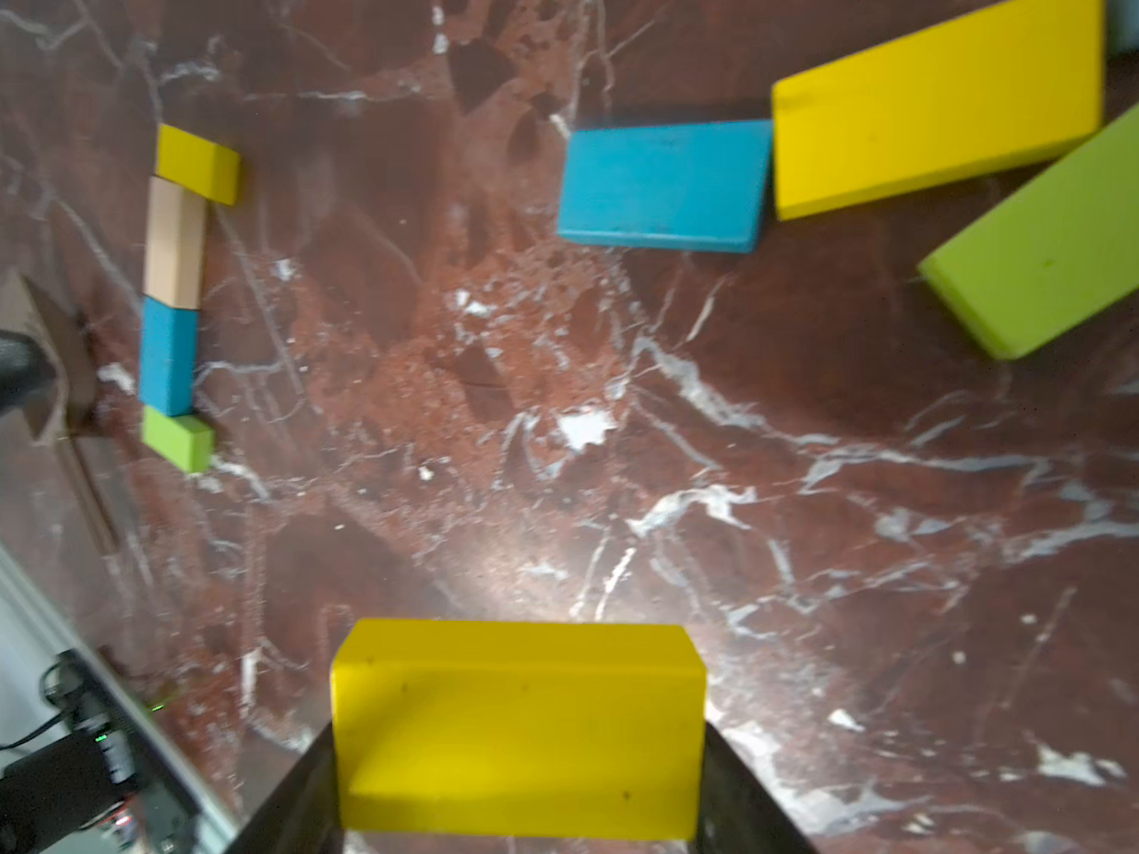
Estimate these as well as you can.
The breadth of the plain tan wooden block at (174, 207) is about 3.3 cm.
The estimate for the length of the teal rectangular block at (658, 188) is 6.0 cm.
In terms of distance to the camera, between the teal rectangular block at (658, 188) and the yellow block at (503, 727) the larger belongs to the teal rectangular block.
